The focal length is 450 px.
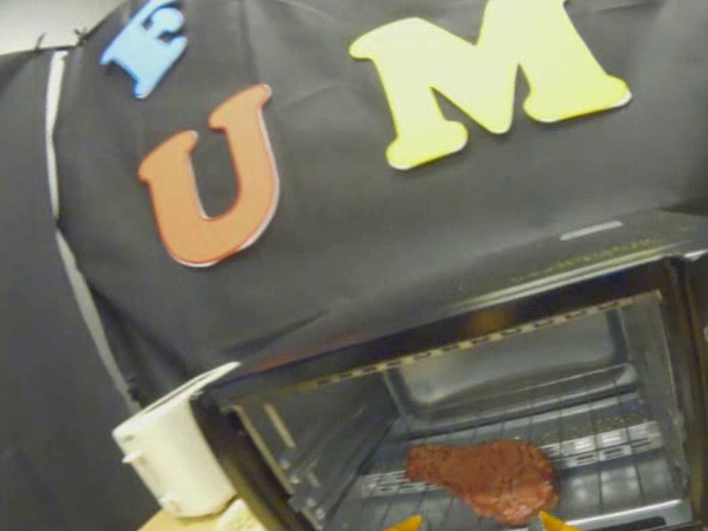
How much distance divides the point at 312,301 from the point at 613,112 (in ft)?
1.758

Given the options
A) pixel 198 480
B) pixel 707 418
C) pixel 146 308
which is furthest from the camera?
pixel 146 308

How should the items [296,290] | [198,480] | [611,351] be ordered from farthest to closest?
[296,290]
[198,480]
[611,351]

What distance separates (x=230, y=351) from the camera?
750 millimetres

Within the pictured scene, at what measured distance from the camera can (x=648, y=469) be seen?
20.9cm

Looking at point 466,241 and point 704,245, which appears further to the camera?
point 466,241

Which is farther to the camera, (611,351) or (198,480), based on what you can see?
(198,480)

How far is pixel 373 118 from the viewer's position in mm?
625

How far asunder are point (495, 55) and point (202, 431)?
24.67 inches

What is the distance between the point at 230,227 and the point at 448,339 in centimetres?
60.0

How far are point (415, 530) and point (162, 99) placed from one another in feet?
3.043

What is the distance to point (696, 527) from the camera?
0.140 metres

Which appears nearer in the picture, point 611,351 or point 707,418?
point 707,418

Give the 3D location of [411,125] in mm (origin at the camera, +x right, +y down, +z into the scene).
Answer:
(70, -229, 606)

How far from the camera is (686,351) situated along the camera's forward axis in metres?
0.142

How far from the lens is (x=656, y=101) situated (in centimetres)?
47.2

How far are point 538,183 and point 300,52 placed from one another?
18.53 inches

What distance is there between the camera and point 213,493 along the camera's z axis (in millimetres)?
497

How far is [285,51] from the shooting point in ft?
2.255

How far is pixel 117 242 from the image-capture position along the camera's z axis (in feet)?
2.755

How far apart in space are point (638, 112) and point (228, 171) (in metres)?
0.632

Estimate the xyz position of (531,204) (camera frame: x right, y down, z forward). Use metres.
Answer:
(0.227, -0.098, 0.547)

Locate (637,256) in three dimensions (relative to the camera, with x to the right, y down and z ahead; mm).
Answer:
(121, -9, 164)
